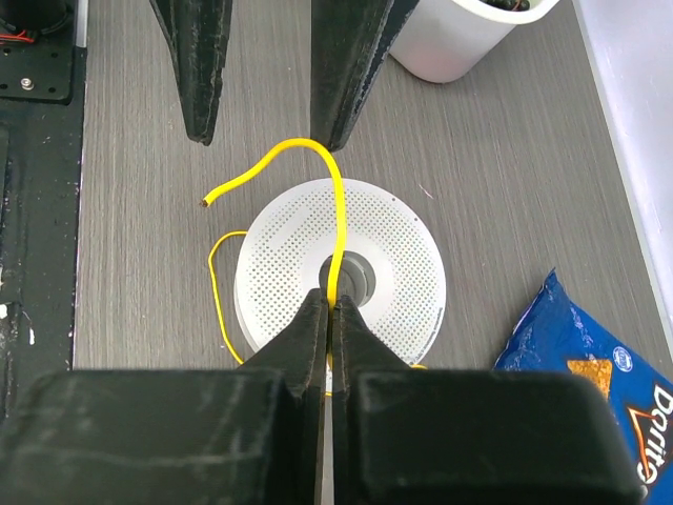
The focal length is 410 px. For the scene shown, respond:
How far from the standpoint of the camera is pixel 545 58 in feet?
2.03

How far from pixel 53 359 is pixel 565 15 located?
0.83 m

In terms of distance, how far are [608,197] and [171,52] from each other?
2.084 feet

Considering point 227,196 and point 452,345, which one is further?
point 452,345

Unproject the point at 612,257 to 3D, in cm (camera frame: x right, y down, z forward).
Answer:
(37.5, 0.7, 55.8)

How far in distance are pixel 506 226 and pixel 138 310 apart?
1.421 feet

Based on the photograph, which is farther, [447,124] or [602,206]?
[602,206]

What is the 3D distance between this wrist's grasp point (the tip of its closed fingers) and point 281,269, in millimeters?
218

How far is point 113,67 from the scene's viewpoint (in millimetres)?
435

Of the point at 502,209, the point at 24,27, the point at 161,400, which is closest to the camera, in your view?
the point at 161,400

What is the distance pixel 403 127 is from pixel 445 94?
89 millimetres

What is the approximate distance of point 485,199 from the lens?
1.717 feet

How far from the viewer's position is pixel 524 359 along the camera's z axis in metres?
0.45

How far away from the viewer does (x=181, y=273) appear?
0.40 meters

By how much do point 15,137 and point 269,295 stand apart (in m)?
0.29

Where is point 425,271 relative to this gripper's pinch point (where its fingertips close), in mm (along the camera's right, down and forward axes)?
(87, 1, 251)

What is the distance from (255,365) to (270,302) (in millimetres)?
274

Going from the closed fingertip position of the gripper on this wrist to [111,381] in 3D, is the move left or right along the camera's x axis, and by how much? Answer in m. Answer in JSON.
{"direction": "left", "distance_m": 0.016}

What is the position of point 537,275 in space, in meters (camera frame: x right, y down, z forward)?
(0.252, 0.029, 0.517)

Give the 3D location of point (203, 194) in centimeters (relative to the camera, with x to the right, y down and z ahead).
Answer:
(-14.0, -6.0, 42.7)

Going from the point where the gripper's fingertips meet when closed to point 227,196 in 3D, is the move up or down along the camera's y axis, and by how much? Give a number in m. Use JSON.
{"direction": "up", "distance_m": 0.077}

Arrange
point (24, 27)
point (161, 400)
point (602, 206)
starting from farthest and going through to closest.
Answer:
point (602, 206)
point (24, 27)
point (161, 400)

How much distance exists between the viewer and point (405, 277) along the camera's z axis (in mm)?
394

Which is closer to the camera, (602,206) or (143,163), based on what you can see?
(143,163)

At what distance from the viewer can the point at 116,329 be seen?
375 millimetres

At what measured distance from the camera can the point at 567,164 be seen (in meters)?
0.58

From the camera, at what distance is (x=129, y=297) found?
0.39 metres
